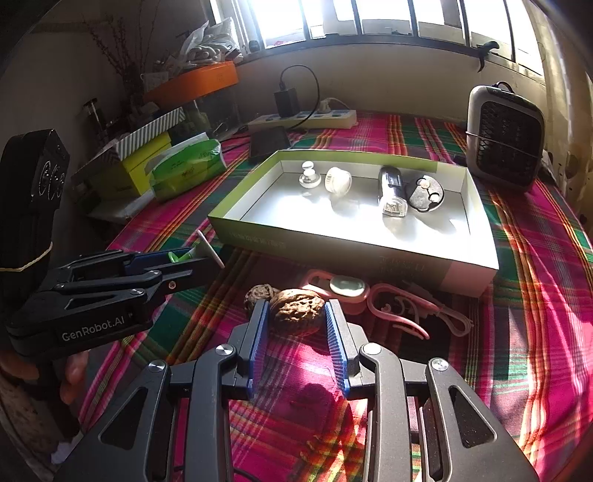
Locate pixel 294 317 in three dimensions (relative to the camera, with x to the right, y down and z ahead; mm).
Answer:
(0, 34, 109)

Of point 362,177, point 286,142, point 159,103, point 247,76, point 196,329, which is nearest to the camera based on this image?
point 196,329

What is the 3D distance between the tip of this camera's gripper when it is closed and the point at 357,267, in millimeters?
60

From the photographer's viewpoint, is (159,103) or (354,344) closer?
(354,344)

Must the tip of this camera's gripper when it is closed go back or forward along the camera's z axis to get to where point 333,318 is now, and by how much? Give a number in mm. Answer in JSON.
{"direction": "back", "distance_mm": 27}

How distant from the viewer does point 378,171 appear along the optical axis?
0.25 m

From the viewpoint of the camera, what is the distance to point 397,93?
0.43m

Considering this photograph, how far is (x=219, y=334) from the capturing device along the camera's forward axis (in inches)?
6.20

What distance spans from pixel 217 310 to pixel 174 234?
14.7 cm

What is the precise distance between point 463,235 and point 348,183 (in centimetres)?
13.2

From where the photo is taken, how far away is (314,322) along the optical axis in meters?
0.11

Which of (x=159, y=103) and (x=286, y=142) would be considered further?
(x=159, y=103)

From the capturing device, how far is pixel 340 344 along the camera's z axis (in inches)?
3.29

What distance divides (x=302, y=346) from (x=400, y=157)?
21.8 centimetres

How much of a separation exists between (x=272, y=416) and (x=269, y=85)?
2.346 feet

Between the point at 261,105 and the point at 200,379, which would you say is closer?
the point at 200,379

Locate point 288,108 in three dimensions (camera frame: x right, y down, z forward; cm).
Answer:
(-1.5, -32.0, 45.1)

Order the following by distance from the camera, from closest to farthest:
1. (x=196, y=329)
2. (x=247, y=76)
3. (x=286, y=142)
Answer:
1. (x=196, y=329)
2. (x=286, y=142)
3. (x=247, y=76)

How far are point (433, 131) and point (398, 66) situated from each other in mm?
200

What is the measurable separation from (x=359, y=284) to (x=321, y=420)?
89 mm

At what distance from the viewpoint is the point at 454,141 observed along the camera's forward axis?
32.2 centimetres

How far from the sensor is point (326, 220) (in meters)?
0.22

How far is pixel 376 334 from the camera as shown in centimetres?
13.6

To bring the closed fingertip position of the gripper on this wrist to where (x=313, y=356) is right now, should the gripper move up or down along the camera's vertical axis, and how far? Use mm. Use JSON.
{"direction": "down", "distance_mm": 33}

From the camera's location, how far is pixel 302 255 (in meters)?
0.18

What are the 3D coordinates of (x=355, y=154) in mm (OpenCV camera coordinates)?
(71, -111, 245)

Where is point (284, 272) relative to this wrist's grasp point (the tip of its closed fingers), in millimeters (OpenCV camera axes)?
(-10, -17, 58)
